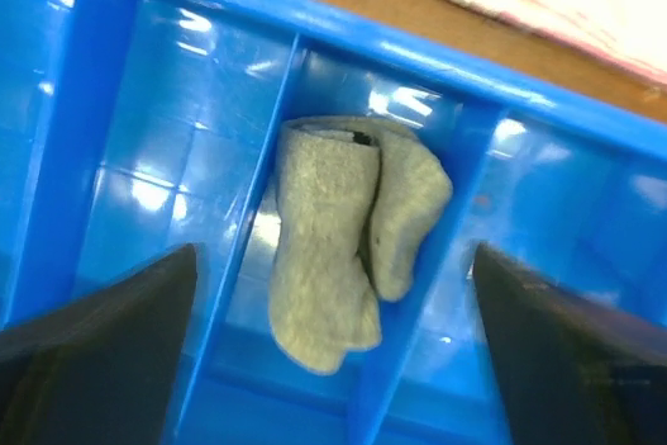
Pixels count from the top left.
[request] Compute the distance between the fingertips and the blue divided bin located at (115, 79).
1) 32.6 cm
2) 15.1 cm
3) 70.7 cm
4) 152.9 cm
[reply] 2
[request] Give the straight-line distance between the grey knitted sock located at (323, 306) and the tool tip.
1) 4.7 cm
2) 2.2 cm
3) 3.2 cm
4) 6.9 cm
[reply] 4
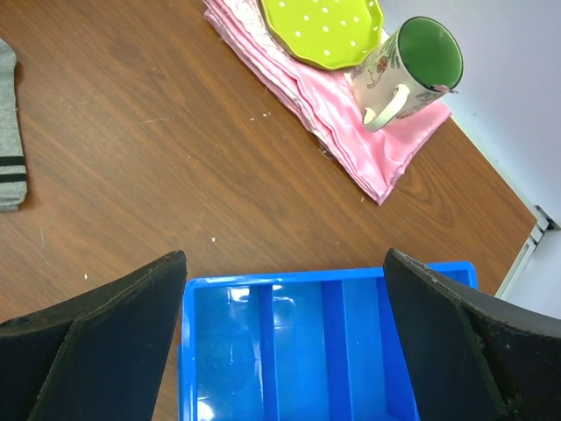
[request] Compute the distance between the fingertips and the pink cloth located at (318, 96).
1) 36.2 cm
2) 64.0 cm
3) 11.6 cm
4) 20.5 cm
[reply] 1
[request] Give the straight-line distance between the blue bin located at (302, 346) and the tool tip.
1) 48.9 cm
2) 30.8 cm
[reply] 2
